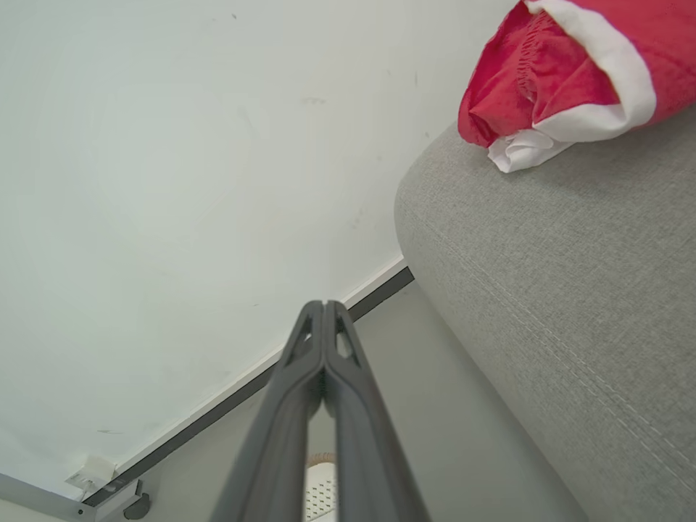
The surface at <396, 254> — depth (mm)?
787 mm

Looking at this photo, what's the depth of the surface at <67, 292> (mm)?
660 mm

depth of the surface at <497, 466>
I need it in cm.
46.6 cm

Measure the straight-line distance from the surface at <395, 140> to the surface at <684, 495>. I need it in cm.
62.3 cm

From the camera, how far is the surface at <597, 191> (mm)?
227 mm

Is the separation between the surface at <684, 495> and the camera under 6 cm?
No

